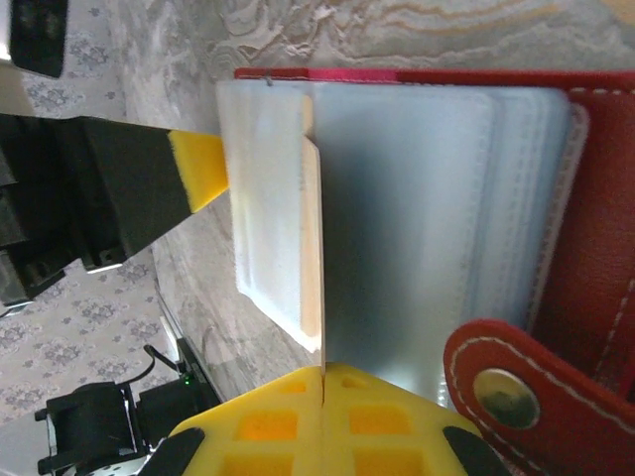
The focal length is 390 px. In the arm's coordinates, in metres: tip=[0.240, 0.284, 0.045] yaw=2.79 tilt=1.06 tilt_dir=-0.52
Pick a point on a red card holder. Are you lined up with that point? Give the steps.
Red card holder: at (568, 431)
Going straight down, the gripper lands at: (381, 362)
Offset right in the picture ≈ 0.047 m
Offset up in the picture ≈ 0.017 m, after correcting for the viewing angle (in raw pixels, the point is below the landing spot)
Picture right, in the arm's axes = (cos(yaw), sin(yaw)) = (cos(2.79), sin(2.79)) = (-0.939, 0.344)
Picture up, in the arm's axes = (-sin(yaw), cos(yaw)) = (-0.344, -0.939)
Move = offset right × picture right + offset up × picture up = 0.047 × (-0.939, 0.344) + 0.017 × (-0.344, -0.939) = (-0.050, 0.000) m
Goal = tip + move = (0.240, 0.284) + (-0.050, 0.000) = (0.190, 0.284) m
Length of the move = √((-0.050)² + 0.000²) = 0.050 m
Lined up (within 0.02 m)? 0.050 ≥ 0.02, so no
